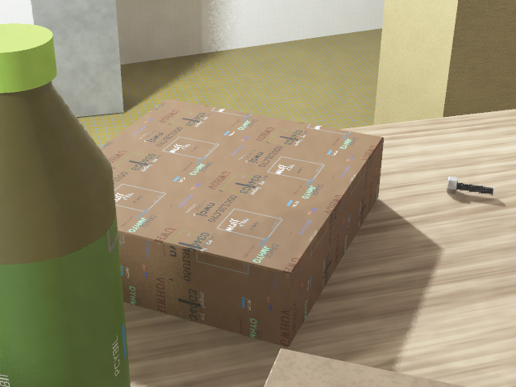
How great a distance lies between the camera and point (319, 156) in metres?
0.467

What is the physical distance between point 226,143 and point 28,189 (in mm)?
228

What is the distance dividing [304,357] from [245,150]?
0.173 metres

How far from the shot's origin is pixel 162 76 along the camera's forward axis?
2.504 meters

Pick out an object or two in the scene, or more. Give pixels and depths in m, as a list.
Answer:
- box [237, 214]: 0.408 m

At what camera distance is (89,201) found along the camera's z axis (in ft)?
0.891

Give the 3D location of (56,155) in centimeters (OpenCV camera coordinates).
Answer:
(-6.5, -1.2, 26.5)

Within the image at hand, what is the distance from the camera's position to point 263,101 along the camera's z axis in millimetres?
2339

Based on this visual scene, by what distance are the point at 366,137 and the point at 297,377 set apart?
208mm

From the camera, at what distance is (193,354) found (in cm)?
37.9

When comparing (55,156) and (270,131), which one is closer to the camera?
(55,156)

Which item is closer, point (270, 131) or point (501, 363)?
point (501, 363)

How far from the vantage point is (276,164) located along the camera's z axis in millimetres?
456

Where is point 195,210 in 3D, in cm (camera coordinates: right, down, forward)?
(-3.1, 0.8, 41.1)

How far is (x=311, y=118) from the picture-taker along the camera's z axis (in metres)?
2.237

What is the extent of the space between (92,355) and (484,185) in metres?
0.317

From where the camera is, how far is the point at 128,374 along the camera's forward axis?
1.081 feet

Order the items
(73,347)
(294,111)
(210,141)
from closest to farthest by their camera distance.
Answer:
(73,347), (210,141), (294,111)
